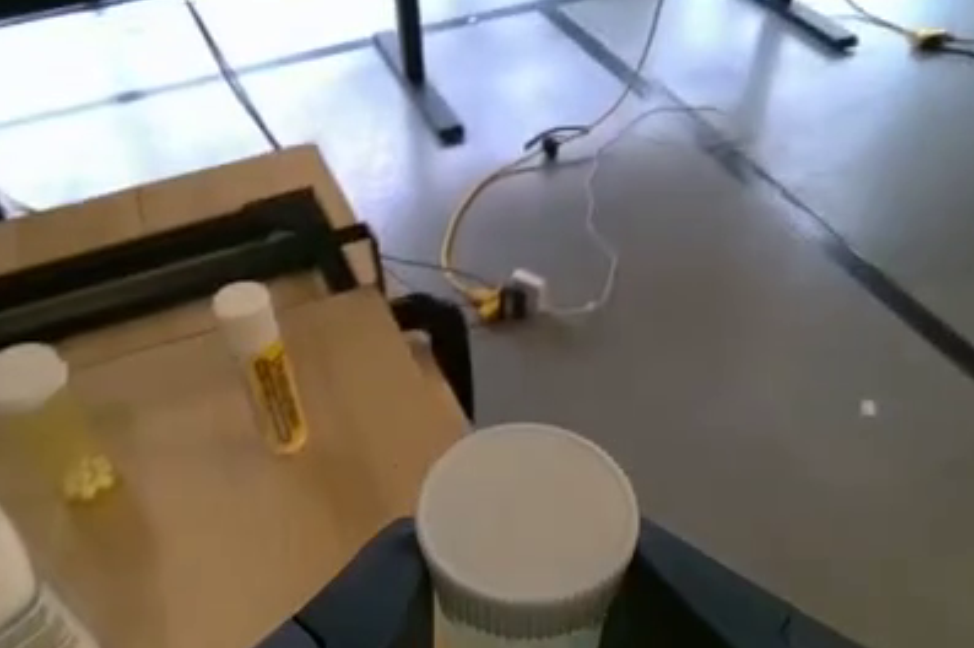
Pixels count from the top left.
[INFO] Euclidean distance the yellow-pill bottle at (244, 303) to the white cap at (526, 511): 0.192 metres
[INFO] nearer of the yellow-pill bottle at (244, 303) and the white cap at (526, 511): the white cap
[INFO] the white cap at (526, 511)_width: 0.025 metres
